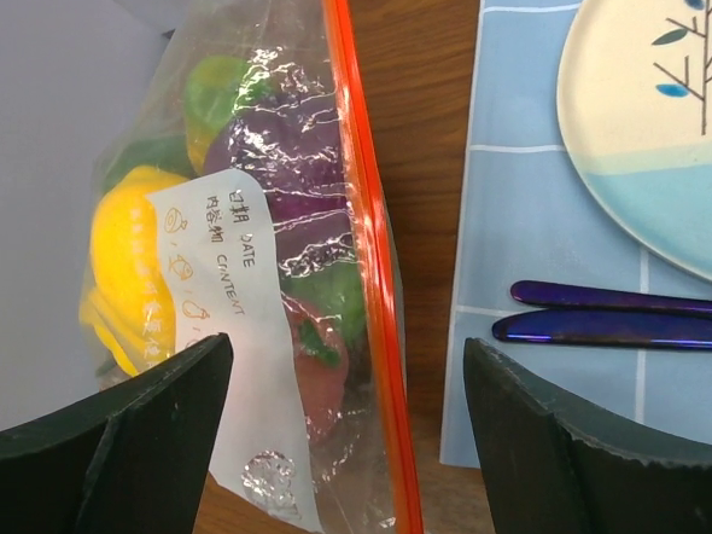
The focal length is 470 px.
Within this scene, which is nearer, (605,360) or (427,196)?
(605,360)

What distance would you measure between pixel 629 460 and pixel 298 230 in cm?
13.3

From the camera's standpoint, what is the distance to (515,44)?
0.25 meters

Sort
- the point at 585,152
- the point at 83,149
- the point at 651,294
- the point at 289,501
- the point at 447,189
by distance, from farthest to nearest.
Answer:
the point at 83,149, the point at 447,189, the point at 585,152, the point at 651,294, the point at 289,501

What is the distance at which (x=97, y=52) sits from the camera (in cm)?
42.6

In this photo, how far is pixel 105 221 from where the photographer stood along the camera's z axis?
20.9 cm

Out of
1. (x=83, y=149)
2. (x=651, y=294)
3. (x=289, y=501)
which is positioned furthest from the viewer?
(x=83, y=149)

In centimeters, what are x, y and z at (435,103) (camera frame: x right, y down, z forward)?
(4.7, -9.6, 27.6)

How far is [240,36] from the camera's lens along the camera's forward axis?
20.8 cm

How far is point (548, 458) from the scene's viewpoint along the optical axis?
80 mm

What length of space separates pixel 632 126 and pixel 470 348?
0.14m

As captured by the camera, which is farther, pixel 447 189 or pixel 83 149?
pixel 83 149

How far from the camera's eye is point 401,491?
157 millimetres

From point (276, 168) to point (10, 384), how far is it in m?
0.33

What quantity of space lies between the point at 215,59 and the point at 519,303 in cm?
17.7

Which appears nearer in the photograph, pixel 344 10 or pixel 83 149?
pixel 344 10

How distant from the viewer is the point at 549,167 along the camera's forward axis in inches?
8.82

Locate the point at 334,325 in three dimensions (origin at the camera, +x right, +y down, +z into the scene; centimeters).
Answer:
(-0.7, 2.1, 16.7)

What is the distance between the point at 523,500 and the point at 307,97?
0.498ft

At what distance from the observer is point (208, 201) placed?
0.585 ft

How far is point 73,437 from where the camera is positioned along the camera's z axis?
7.5cm

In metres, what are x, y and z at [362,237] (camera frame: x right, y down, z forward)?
(0.002, -0.011, 0.170)

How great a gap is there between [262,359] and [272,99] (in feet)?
0.33
